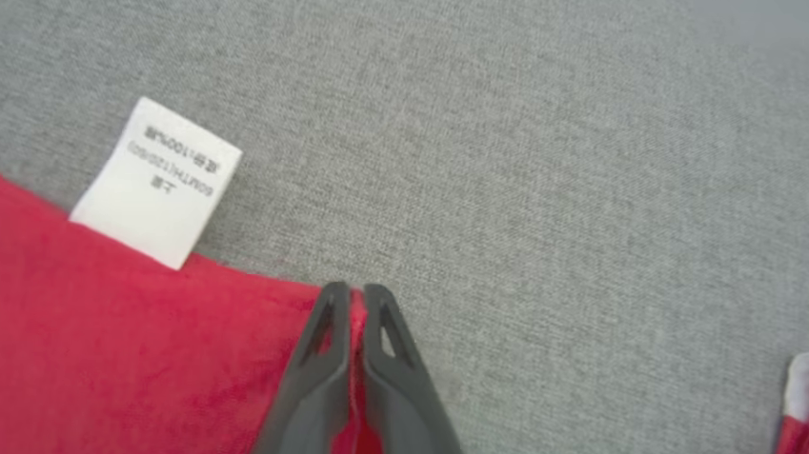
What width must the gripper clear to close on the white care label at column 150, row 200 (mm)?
26 mm
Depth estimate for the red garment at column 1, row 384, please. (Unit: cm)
10.1 cm
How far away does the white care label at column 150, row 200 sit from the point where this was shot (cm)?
10.9 cm
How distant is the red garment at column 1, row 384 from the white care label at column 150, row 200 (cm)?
5.1 cm
